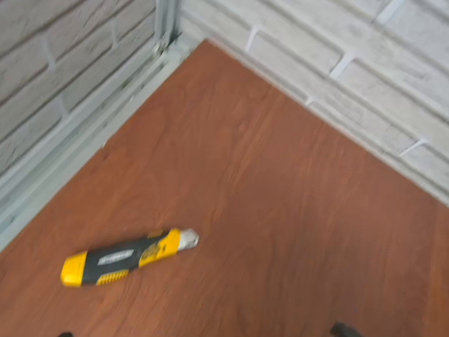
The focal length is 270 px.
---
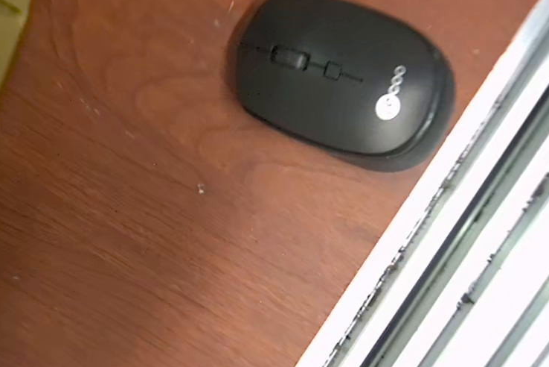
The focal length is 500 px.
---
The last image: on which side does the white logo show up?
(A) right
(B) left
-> A
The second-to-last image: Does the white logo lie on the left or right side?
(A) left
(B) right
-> A
